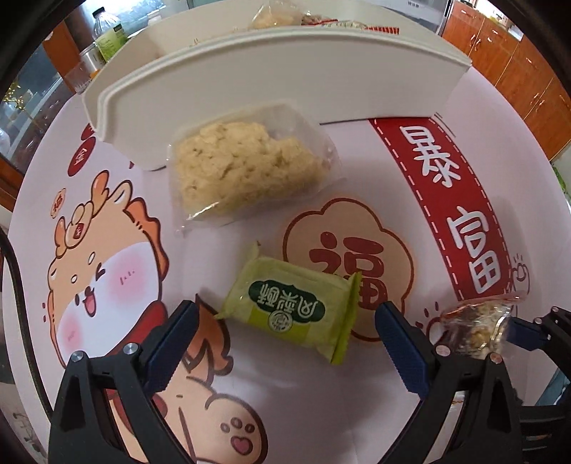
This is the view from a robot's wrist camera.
Question: the camera and the white bin at 286,85 less than 0.065 m apart? Return JSON.
Answer: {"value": false}

Question: Checking: how far is the green pastry packet at 291,307 from the bagged pale flaky snack at 243,164 in m? Roughly is fine. Return JSON.
Answer: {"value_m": 0.08}

Question: Guess how far the bench at 375,178 is from the lens. Report lengths in m. Roughly is fine. Return JSON.
Answer: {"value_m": 0.14}

Question: For this image, determine the depth of the bagged pale flaky snack at 243,164. Report lengths in m. Roughly is fine. Return JSON.
Answer: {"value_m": 0.12}

Question: How do the green pastry packet at 291,307 and the surface at 274,123 compare, which is closer to the camera? Return JSON.
Answer: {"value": "green pastry packet at 291,307"}

Question: Which object has the greater depth, the surface at 200,182 or the surface at 337,198? Return JSON.
Answer: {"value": "surface at 337,198"}

